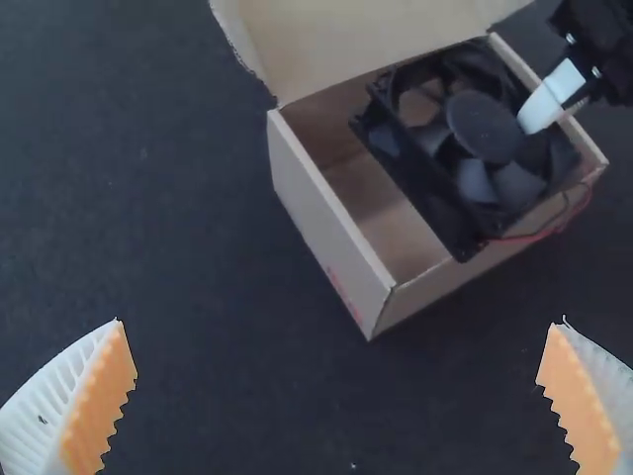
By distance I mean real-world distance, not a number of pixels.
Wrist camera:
Prompt: Checking: how far is the spot at (495, 81) from the spot at (364, 289)?
Response: 14.7 cm

Prompt: distance the spot at (177, 237) and the spot at (227, 244)
Response: 3.6 cm

Prompt: Can you tell how far the spot at (495, 81) is from the camera?
Response: 30.6 cm

Prompt: distance from camera to the spot at (71, 321)?
Response: 32.6 cm

Prompt: Guess how far the spot at (364, 289) is from the lens.
Response: 29.6 cm

Prompt: In this picture, how far from the camera is the spot at (284, 39)?
Response: 30.1 cm

Prompt: Depth reading at the spot at (227, 244)?
Response: 36.0 cm

Prompt: I need the actual distance from the spot at (71, 321) to the spot at (284, 39), not the on-screen one.
Response: 23.0 cm

